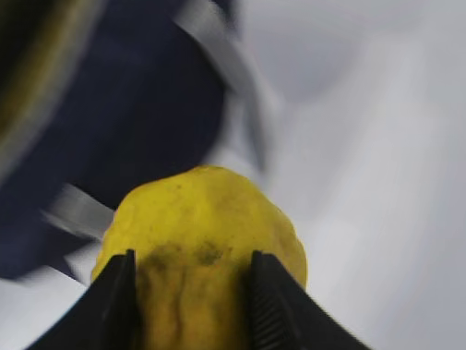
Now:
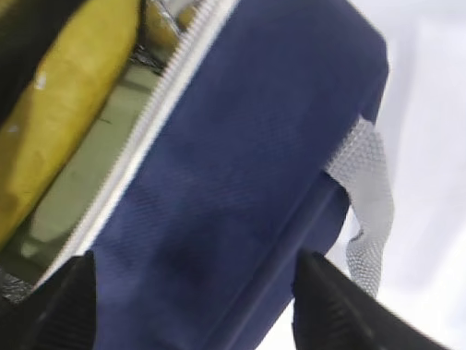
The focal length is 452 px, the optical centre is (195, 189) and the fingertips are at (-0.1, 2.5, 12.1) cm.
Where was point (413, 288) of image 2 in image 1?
[343, 220]
